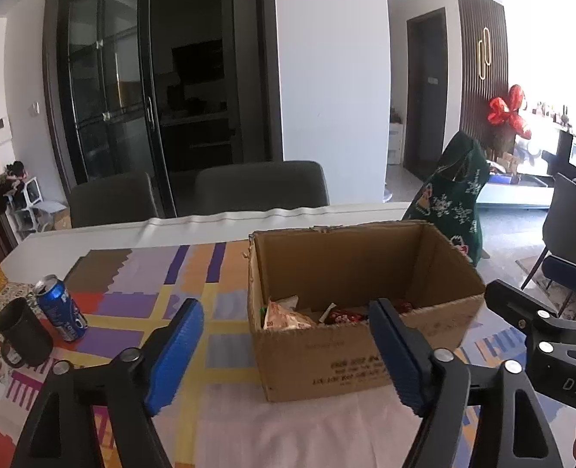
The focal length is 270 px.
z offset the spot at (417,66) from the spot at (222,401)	2.4m.
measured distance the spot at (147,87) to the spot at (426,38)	3.1m.
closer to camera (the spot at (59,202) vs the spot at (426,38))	The spot at (59,202).
